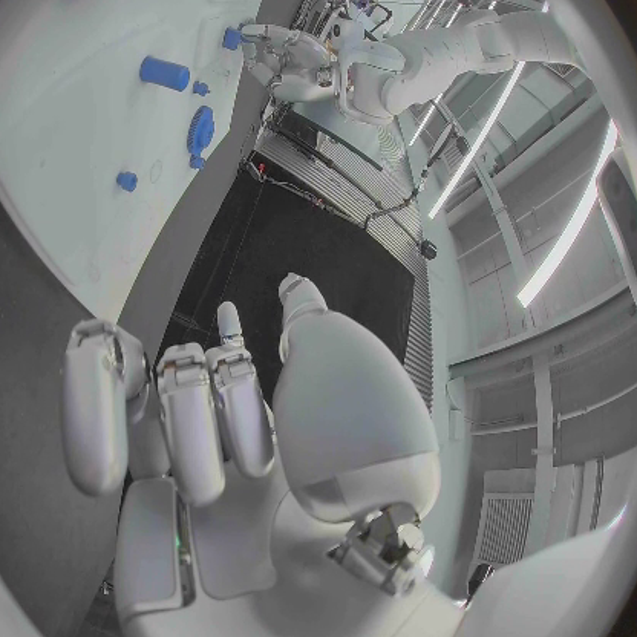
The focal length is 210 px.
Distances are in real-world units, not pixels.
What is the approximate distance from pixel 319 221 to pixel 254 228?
402 millimetres

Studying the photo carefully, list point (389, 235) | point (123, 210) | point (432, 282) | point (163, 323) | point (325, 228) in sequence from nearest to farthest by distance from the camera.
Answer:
point (123, 210), point (163, 323), point (325, 228), point (389, 235), point (432, 282)

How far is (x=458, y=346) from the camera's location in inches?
86.64

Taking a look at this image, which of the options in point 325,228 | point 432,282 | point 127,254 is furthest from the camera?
point 432,282

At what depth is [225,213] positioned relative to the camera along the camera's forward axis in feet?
3.022

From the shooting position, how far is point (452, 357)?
2065 millimetres

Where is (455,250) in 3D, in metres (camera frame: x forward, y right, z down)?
(2.809, 2.147, -0.835)

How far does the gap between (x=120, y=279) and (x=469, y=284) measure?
3641 millimetres

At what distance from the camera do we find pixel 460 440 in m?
1.873

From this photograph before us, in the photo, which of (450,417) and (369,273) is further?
(450,417)

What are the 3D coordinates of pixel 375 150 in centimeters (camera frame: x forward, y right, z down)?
(72.4, 24.5, -53.7)

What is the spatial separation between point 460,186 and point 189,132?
386.8 cm

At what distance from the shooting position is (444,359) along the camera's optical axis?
1962 mm

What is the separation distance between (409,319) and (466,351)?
1.503 metres

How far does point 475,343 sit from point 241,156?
312.4cm

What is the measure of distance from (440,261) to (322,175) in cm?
188.5

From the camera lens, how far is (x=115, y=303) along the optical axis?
170mm

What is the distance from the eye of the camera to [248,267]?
93.8cm

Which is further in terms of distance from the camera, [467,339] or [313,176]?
[467,339]

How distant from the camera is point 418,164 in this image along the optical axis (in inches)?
107.04

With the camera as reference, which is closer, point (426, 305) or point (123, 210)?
point (123, 210)

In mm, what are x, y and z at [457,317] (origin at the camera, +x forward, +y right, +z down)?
(2333, 1762, -12)

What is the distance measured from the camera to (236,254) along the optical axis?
91.6 centimetres
